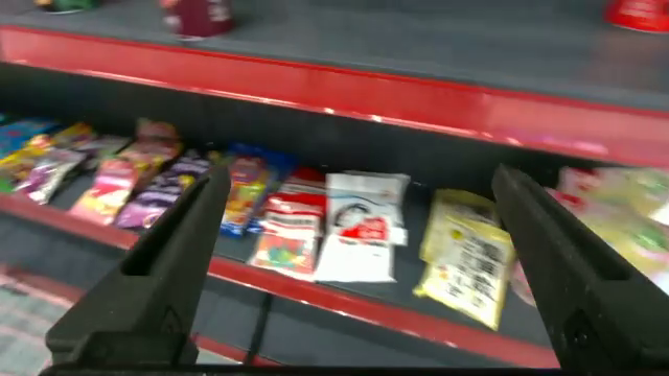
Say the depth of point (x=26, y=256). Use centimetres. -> Around 115.8 cm
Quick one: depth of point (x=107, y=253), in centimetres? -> Around 116.2 cm
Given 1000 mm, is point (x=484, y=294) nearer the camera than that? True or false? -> True
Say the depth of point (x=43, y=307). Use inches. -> Around 44.7 in
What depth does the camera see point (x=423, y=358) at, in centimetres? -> Around 91.6 cm
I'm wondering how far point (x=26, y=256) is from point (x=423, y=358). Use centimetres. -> Around 131.2 cm
